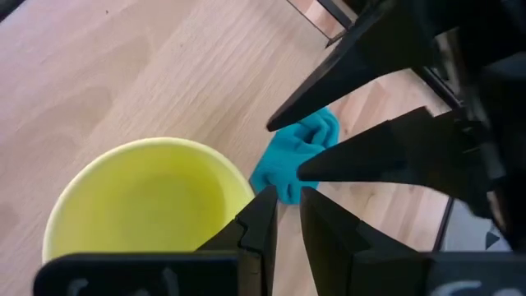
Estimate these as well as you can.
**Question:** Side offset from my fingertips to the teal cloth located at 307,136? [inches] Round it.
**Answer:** Right: 2 in.

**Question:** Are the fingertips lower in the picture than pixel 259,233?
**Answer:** No.

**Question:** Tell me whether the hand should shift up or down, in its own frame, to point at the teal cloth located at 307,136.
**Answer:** Down.

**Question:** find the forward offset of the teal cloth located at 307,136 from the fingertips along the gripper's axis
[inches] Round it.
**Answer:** 10 in.

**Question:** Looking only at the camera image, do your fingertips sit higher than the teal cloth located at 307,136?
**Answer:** No.

